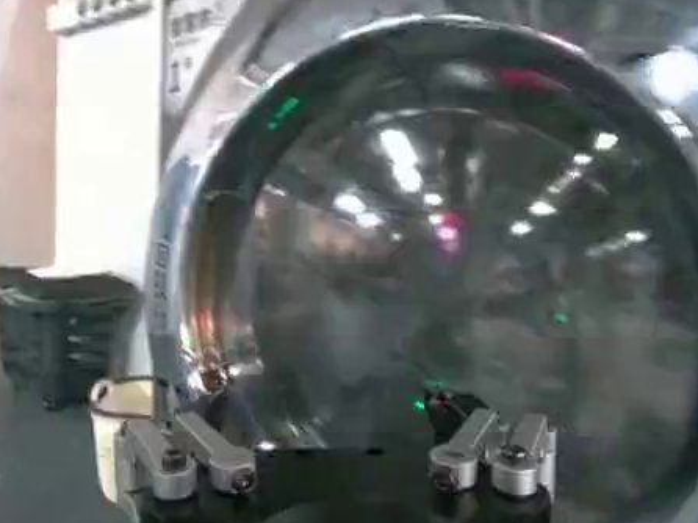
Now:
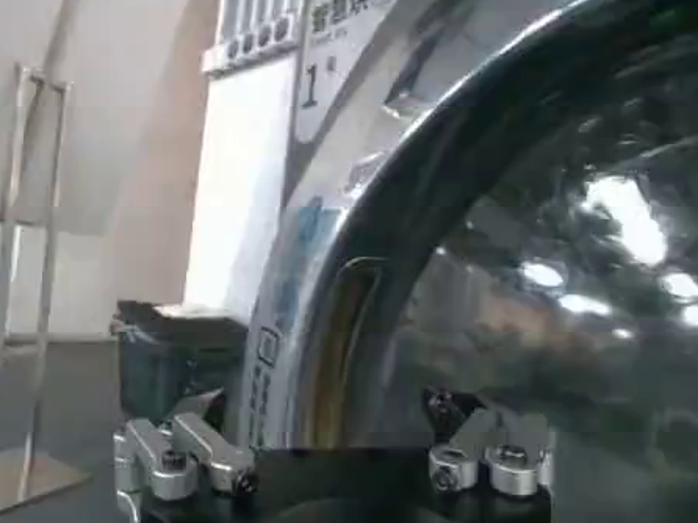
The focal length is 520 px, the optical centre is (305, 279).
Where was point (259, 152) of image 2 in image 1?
[119, 111]
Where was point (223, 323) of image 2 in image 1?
[103, 277]
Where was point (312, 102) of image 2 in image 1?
[177, 88]
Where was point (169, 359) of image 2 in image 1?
[53, 316]
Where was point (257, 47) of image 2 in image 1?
[108, 7]
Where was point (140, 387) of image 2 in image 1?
[24, 347]
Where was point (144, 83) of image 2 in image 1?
out of view
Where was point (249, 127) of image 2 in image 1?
[107, 86]
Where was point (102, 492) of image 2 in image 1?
out of view
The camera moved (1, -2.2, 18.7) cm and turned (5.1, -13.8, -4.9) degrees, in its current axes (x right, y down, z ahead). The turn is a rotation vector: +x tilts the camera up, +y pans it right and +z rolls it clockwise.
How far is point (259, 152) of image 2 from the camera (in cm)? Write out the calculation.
Same point in image 1: (119, 111)
Lens distortion: small
With the camera's turn undone = (119, 111) rotated by (-5.1, 13.8, 4.9) degrees = (266, 159)
Shift in x = 266 - 259 = 7 px, too small to triangulate
Depth ≈ 180.9 cm
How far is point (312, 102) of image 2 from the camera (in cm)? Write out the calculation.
Same point in image 1: (177, 88)
Lens distortion: small
With the camera's turn undone = (177, 88) rotated by (-5.1, 13.8, 4.9) degrees = (320, 139)
Shift in y = 139 - 102 = 37 px
Pixels from centre = 139 - 279 = -140 px
Depth = (focal length * move down - pixels from centre * move ahead) / shift = (520 * (-2.2) - (-140) * 18.7) / 37 = (-1144 - (-2618)) / 37 = 1474 / 37 = 39.8 cm
